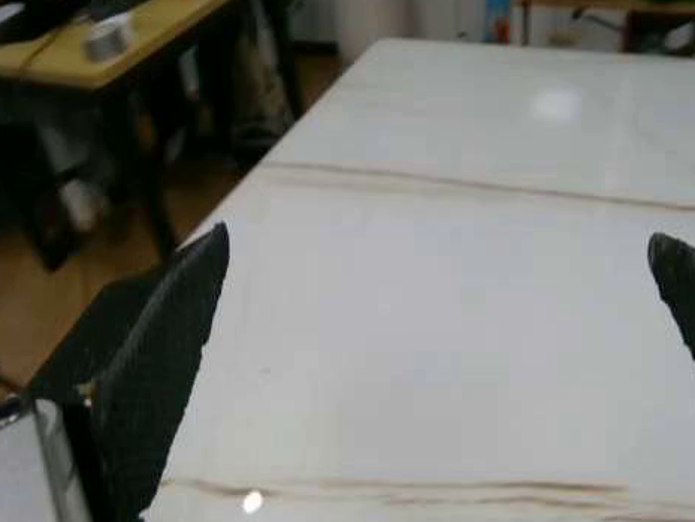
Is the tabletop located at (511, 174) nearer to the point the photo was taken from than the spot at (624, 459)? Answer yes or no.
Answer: No
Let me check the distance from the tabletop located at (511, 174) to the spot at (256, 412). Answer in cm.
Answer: Approx. 38.9 cm
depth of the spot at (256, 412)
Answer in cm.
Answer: Approx. 48.2 cm
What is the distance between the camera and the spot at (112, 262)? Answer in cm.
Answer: Approx. 209.9 cm
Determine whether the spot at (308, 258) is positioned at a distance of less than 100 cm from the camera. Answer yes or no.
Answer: Yes
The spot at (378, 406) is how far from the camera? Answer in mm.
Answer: Approx. 452 mm
